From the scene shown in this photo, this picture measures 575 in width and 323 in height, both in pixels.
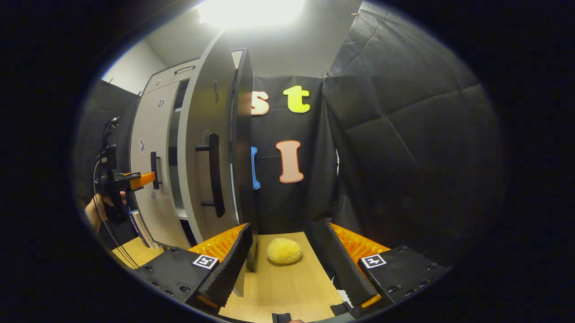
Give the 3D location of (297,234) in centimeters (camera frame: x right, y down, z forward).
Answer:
(5.7, 52.1, 85.1)

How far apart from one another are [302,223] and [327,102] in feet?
3.396

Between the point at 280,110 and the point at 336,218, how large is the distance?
37.98 inches

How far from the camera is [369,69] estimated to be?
369 millimetres

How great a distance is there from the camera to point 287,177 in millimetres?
958

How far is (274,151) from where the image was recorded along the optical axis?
94.2 cm

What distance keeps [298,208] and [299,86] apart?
1066mm

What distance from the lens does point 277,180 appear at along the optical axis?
944 millimetres

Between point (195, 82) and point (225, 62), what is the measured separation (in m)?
0.201

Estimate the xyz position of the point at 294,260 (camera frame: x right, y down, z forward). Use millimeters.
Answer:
(27, 492, 515)

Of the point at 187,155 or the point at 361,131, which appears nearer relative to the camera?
the point at 187,155

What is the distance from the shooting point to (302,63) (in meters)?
1.007

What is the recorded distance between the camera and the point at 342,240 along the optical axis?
101mm

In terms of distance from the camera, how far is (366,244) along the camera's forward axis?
86 mm

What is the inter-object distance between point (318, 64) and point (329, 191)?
126.8 centimetres

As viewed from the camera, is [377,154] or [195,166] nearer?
[195,166]

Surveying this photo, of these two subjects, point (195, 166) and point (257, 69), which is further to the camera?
point (257, 69)

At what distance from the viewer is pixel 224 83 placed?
294mm

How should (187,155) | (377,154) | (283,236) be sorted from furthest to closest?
(283,236), (377,154), (187,155)

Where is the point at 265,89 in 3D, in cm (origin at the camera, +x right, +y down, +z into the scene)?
(-17.7, -64.9, 95.2)

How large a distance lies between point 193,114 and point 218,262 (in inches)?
8.34

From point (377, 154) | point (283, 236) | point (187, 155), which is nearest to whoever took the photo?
point (187, 155)

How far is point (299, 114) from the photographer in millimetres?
987
